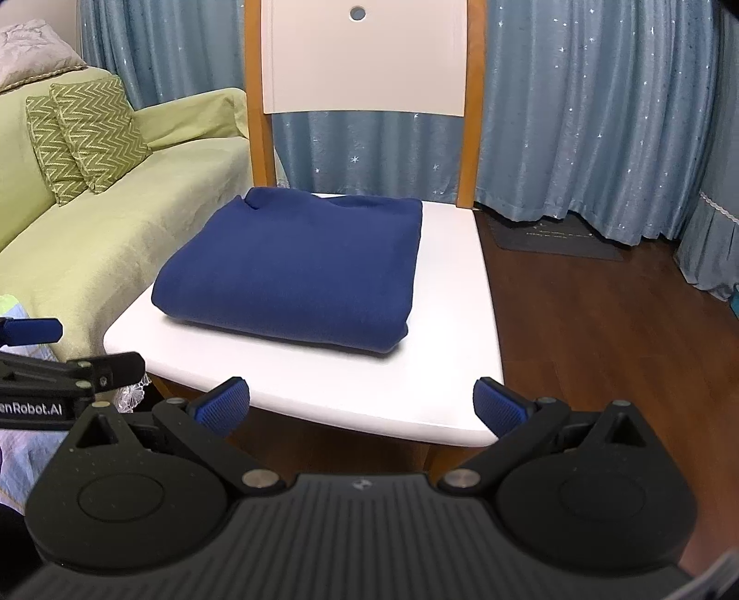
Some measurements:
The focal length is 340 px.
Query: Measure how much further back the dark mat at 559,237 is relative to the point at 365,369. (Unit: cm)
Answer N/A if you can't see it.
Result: approximately 112.6 centimetres
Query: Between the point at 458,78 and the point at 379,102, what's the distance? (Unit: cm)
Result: approximately 12.9 centimetres
